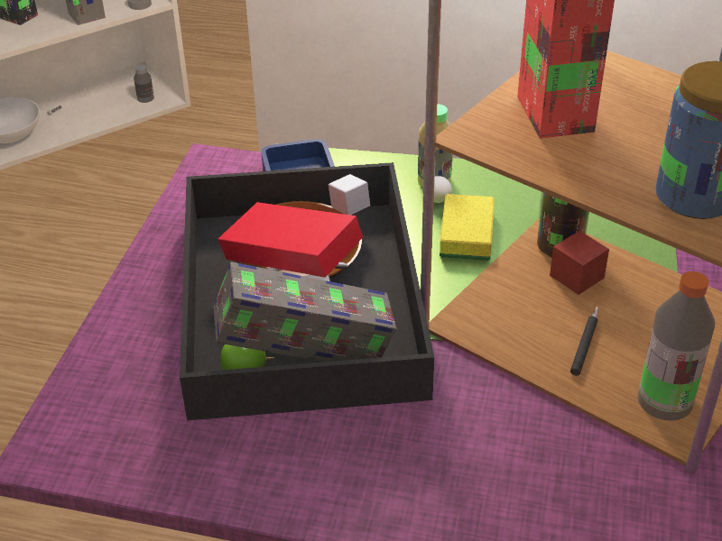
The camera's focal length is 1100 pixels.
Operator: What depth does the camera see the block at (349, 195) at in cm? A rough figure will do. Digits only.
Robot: 154
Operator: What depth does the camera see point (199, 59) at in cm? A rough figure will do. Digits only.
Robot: 323
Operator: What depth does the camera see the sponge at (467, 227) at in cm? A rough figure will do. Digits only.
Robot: 156
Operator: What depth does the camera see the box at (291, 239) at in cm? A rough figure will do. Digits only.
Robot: 143
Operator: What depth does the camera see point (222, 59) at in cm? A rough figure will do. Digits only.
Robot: 323
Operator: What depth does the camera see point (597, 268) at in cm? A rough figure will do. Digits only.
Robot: 148
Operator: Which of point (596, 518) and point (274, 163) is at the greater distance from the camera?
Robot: point (274, 163)
